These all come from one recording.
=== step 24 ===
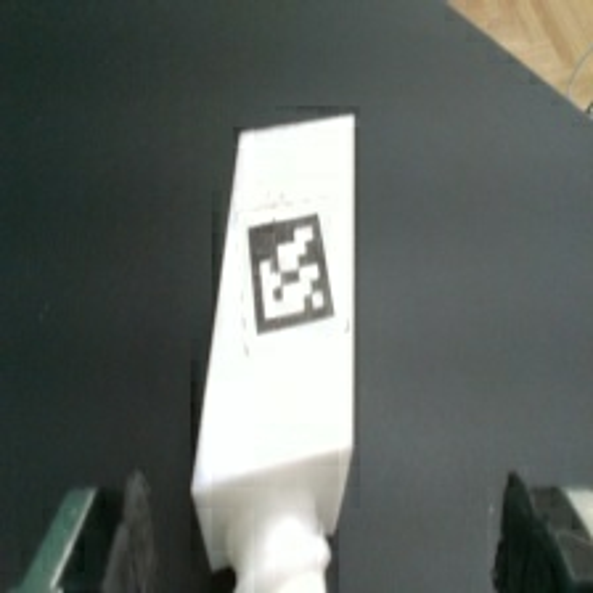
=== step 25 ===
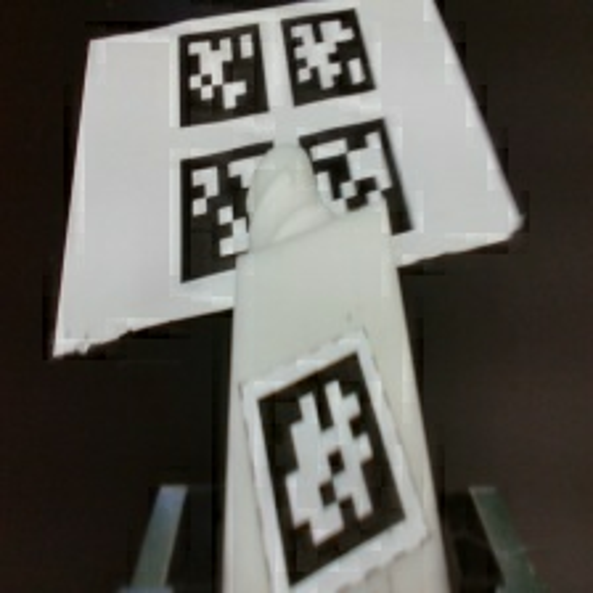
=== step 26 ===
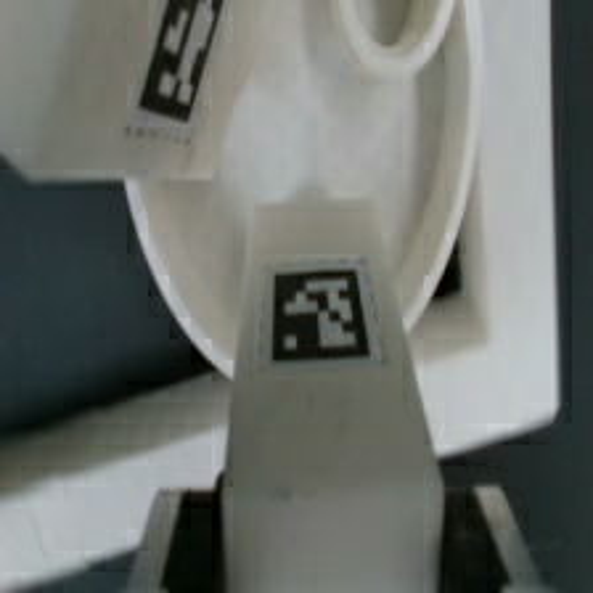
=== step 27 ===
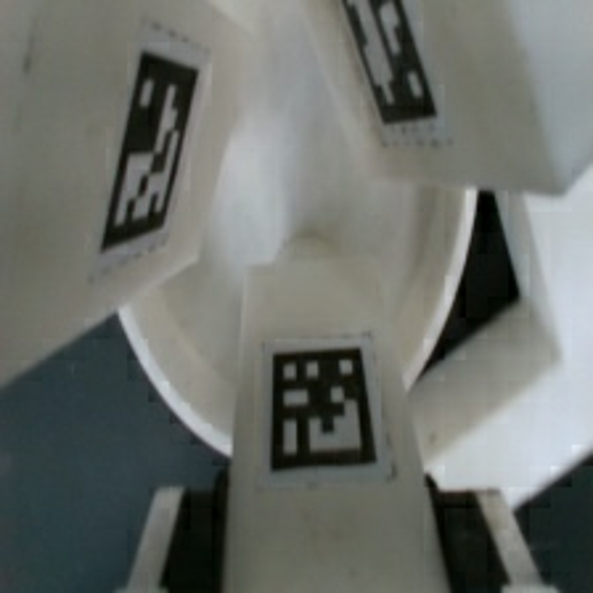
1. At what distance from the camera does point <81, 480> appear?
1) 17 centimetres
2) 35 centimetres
1
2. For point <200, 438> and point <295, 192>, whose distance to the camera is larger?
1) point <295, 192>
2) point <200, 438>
2
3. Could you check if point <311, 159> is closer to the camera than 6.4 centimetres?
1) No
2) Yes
1
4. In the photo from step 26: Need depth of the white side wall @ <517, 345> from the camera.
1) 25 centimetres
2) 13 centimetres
2
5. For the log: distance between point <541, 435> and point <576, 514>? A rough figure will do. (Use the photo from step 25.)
2 centimetres
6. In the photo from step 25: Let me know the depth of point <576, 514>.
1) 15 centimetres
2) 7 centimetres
1
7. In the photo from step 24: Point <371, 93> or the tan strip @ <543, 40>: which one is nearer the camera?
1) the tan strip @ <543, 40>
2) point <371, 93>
2
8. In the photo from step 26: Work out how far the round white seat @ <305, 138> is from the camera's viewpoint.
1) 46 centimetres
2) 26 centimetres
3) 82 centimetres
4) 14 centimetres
4
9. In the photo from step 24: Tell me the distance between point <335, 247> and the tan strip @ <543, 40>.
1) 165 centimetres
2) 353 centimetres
1
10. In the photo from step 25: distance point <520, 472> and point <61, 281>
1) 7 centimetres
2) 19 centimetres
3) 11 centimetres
2
